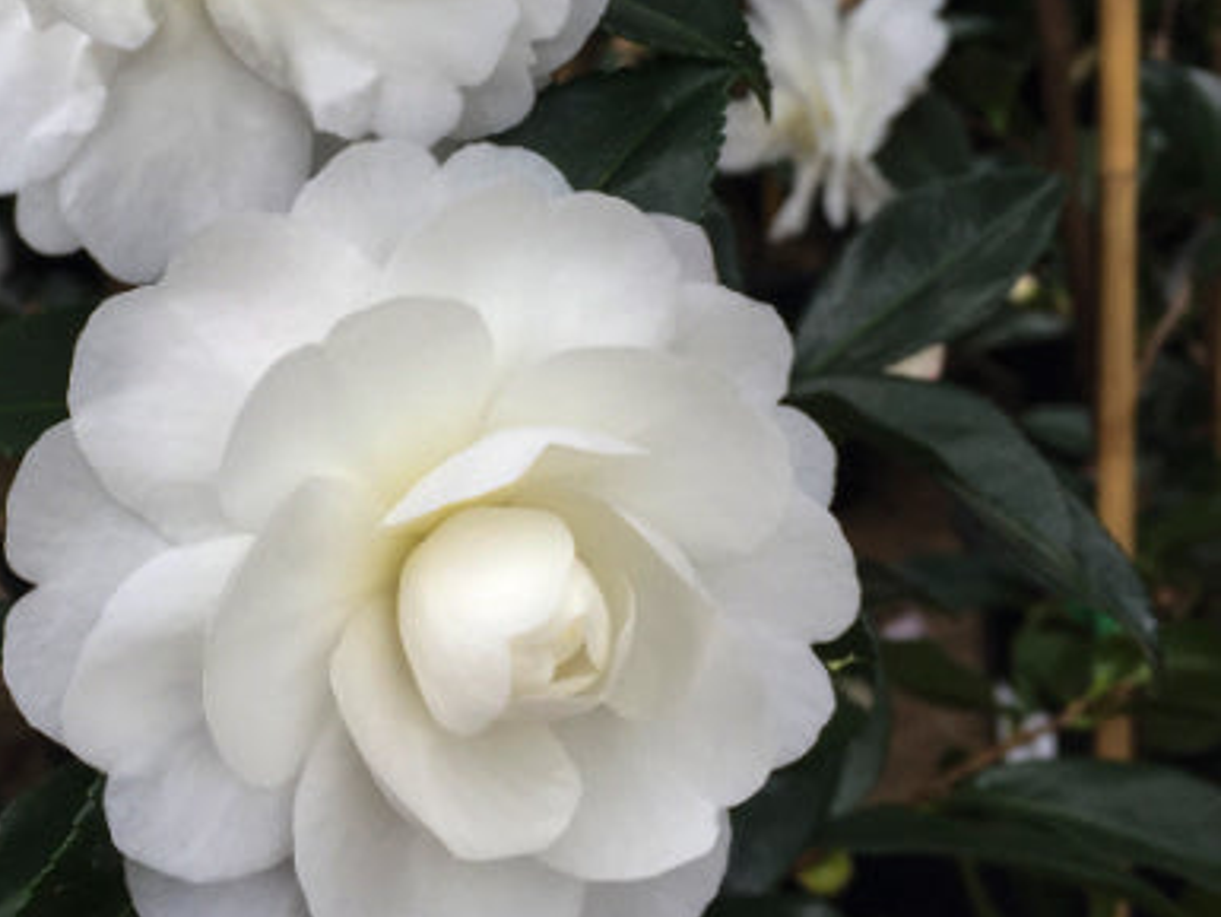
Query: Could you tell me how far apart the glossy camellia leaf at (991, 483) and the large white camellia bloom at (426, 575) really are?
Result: 11.4 centimetres
